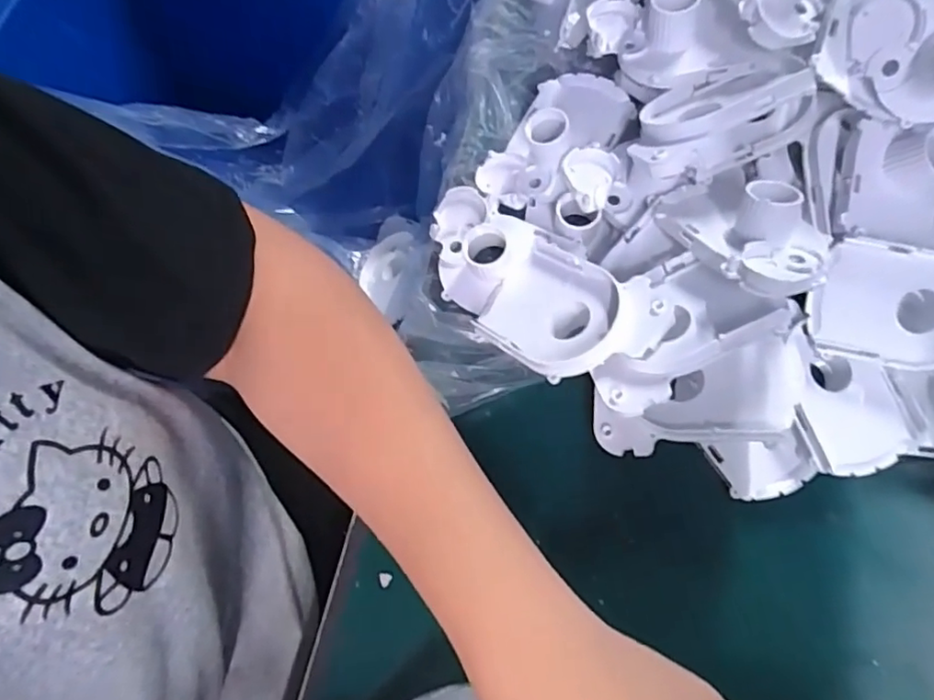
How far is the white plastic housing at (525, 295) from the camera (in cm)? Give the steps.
Opposite edges: (431, 231), (609, 346)
Actual span ≈ 11.9 cm
Span in the image = sqrt((609 - 431)^2 + (346 - 231)^2) = 212 px
Focal length ≈ 590 px
Distance from the camera = focal length * actual span / span in the image = 590 * 11.9 / 212 = 33.1 cm
